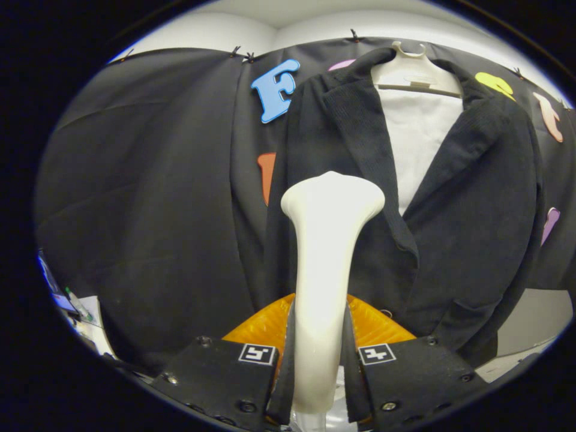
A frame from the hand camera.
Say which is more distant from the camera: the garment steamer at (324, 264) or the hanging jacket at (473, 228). hanging jacket
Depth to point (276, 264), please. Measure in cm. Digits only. 32.7
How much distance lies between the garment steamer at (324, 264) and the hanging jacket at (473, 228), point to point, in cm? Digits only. 18.2
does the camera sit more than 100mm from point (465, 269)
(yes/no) yes
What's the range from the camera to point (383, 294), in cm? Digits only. 20.1
